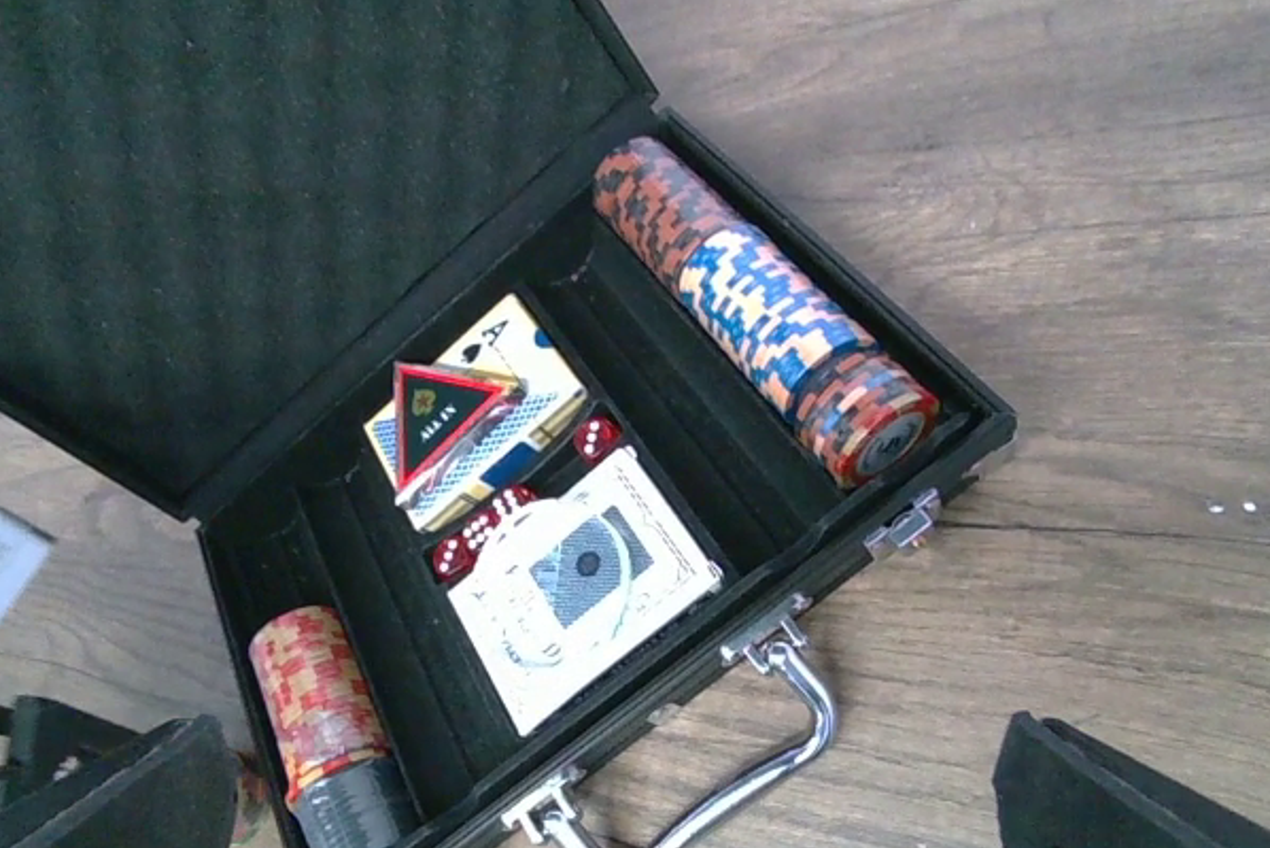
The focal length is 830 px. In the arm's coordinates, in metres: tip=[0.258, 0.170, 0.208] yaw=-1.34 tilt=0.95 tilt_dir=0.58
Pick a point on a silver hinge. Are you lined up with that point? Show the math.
Silver hinge: at (907, 534)
Spot straight below the gripper: (890, 823)
Offset right in the picture ≈ 0.021 m
Offset up in the picture ≈ 0.080 m
Picture right, in the arm's axes = (cos(yaw), sin(yaw)) = (cos(-1.34), sin(-1.34)) = (0.229, -0.973)
Picture up, in the arm's axes = (-sin(yaw), cos(yaw)) = (0.973, 0.229)
Move = offset right * picture right + offset up * picture up = 0.021 * (0.229, -0.973) + 0.080 * (0.973, 0.229) = (0.083, -0.002) m
Goal = tip + move = (0.258, 0.170) + (0.083, -0.002) = (0.341, 0.168) m
Length of the move = sqrt(0.083^2 + (-0.002)^2) = 0.083 m
Lined up (within 0.02 m)? 0.083 >= 0.02, so no
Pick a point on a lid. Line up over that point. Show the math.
Lid: at (200, 168)
Spot straight below the gripper: (890, 823)
Offset right in the picture ≈ -0.213 m
Offset up in the picture ≈ 0.240 m
Picture right, in the arm's axes = (cos(yaw), sin(yaw)) = (cos(-1.34), sin(-1.34)) = (0.229, -0.973)
Picture up, in the arm's axes = (-sin(yaw), cos(yaw)) = (0.973, 0.229)
Move = offset right * picture right + offset up * picture up = -0.213 * (0.229, -0.973) + 0.240 * (0.973, 0.229) = (0.185, 0.262) m
Goal = tip + move = (0.258, 0.170) + (0.185, 0.262) = (0.443, 0.432) m
Length of the move = sqrt(0.185^2 + 0.262^2) = 0.321 m
Lined up before moving (within 0.02 m)? 0.321 >= 0.02, so no
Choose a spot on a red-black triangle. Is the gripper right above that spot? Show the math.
Red-black triangle: at (440, 402)
Spot straight below the gripper: (890, 823)
Offset right in the picture ≈ -0.153 m
Offset up in the picture ≈ 0.163 m
Picture right, in the arm's axes = (cos(yaw), sin(yaw)) = (cos(-1.34), sin(-1.34)) = (0.229, -0.973)
Picture up, in the arm's axes = (-sin(yaw), cos(yaw)) = (0.973, 0.229)
Move = offset right * picture right + offset up * picture up = -0.153 * (0.229, -0.973) + 0.163 * (0.973, 0.229) = (0.124, 0.186) m
Goal = tip + move = (0.258, 0.170) + (0.124, 0.186) = (0.382, 0.356) m
Length of the move = sqrt(0.124^2 + 0.186^2) = 0.224 m
Lined up (within 0.02 m)? 0.224 >= 0.02, so no
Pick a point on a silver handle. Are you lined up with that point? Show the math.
Silver handle: at (548, 817)
Spot straight below the gripper: (890, 823)
Offset right in the picture ≈ -0.106 m
Offset up in the picture ≈ 0.002 m
Picture right, in the arm's axes = (cos(yaw), sin(yaw)) = (cos(-1.34), sin(-1.34)) = (0.229, -0.973)
Picture up, in the arm's axes = (-sin(yaw), cos(yaw)) = (0.973, 0.229)
Move = offset right * picture right + offset up * picture up = -0.106 * (0.229, -0.973) + 0.002 * (0.973, 0.229) = (-0.022, 0.104) m
Goal = tip + move = (0.258, 0.170) + (-0.022, 0.104) = (0.236, 0.274) m
Length of the move = sqrt((-0.022)^2 + 0.104^2) = 0.106 m
Lined up (within 0.02 m)? 0.106 >= 0.02, so no
